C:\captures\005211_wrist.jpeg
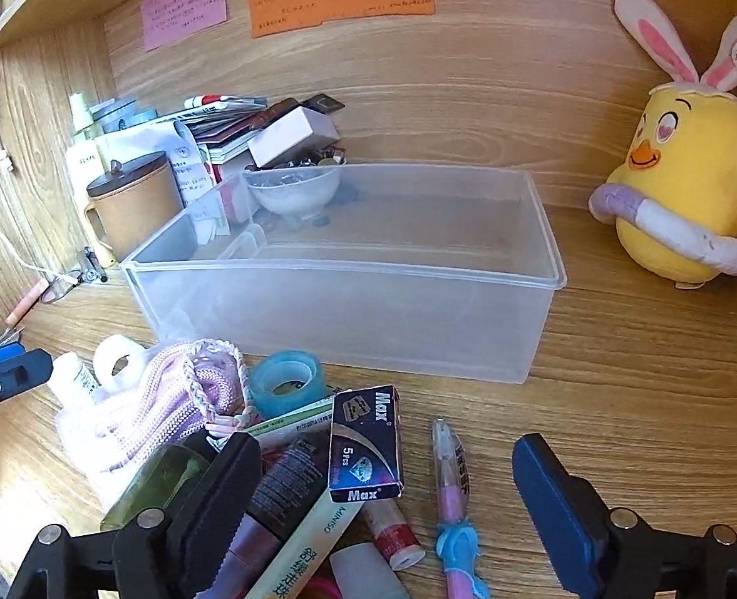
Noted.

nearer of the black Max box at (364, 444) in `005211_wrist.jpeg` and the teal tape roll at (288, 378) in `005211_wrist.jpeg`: The black Max box
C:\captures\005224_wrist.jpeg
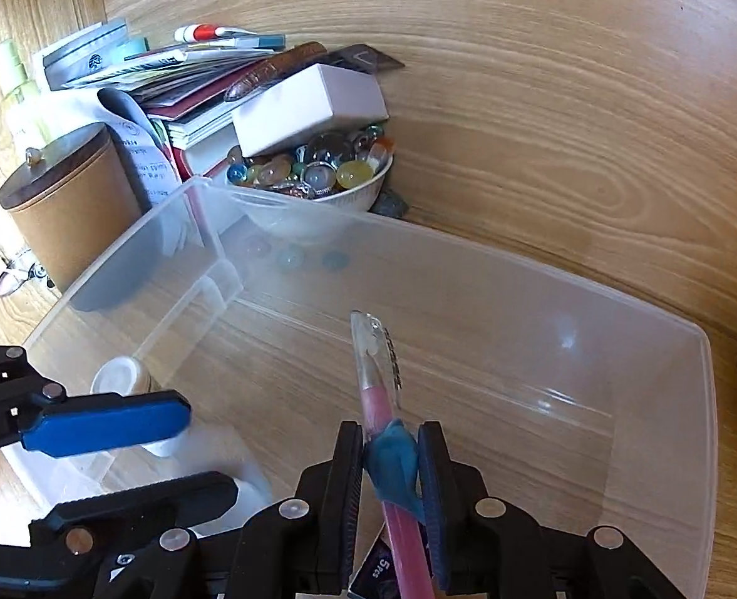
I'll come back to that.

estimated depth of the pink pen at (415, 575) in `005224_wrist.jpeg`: 0.088 metres
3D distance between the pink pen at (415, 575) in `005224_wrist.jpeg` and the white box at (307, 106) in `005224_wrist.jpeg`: 0.216 metres
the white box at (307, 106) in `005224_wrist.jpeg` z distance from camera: 0.192 metres
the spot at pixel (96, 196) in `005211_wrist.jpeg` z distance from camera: 0.288 metres
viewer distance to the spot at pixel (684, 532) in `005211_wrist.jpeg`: 0.111 metres
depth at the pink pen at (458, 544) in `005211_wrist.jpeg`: 0.128 metres
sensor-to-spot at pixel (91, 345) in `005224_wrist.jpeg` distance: 0.214 metres
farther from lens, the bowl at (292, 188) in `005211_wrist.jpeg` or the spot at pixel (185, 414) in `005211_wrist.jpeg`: The bowl at (292, 188) in `005211_wrist.jpeg`
